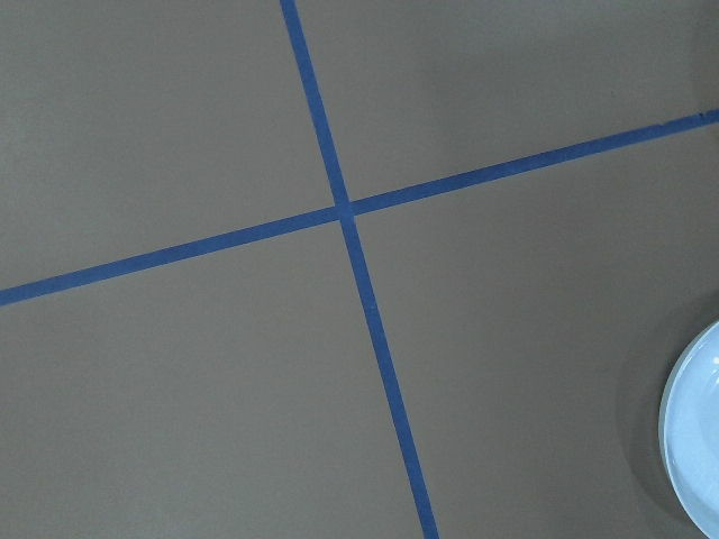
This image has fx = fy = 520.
At which pixel can you see the plate, and how far away, in millimeters? Not visible? Then just say "None". Answer: x=698, y=444, 378 millimeters
Can you measure the surface at x=152, y=229 to the surface at x=470, y=74? Answer in millimeters. Answer: 256
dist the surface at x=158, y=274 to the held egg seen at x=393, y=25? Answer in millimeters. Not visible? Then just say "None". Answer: None
